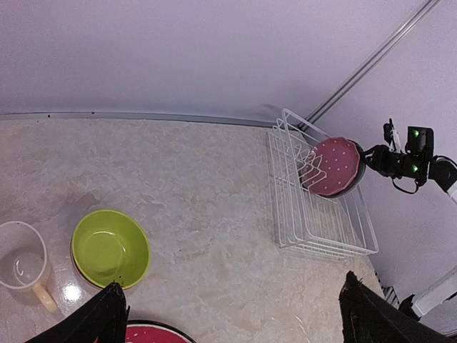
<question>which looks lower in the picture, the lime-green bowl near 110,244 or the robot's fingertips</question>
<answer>the robot's fingertips</answer>
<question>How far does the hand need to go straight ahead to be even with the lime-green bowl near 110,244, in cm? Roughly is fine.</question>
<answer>approximately 19 centimetres</answer>
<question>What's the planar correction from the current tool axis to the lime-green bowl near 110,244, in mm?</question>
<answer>177 millimetres left; 159 millimetres down</answer>
